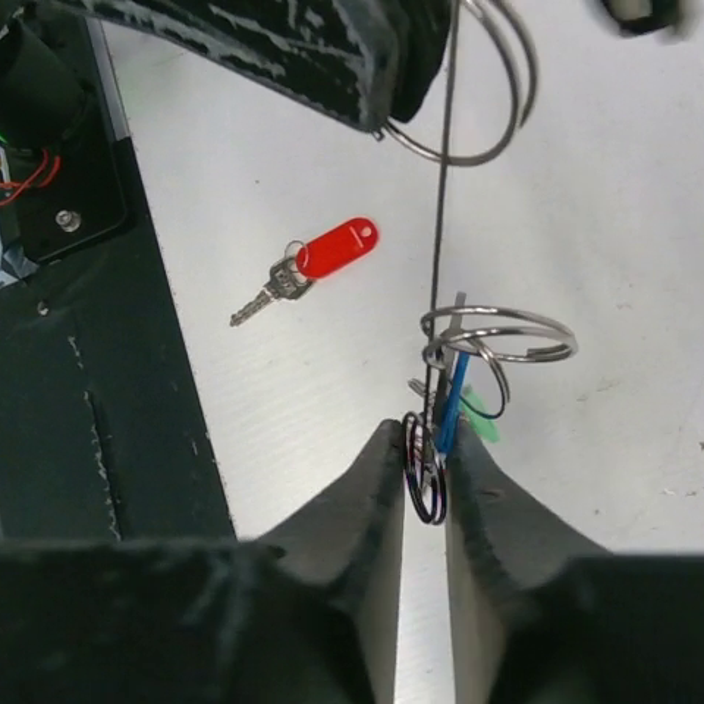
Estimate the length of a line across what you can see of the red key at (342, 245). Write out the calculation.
Real size ~ 4.8 cm
Edge pixels: (299, 268), (376, 228)
Size in the image = sqrt((376 - 299)**2 + (268 - 228)**2) = 87 px
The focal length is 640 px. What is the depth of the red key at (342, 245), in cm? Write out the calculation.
Depth = focal length * real size / size in the image = 640 * 4.8 / 87 = 35.3 cm
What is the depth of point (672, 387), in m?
0.31
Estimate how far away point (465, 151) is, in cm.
35.5
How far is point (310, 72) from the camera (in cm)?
6.6
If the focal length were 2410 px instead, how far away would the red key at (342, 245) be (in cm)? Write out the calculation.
Depth = focal length * real size / size in the image = 2410 * 4.8 / 87 = 133.0 cm
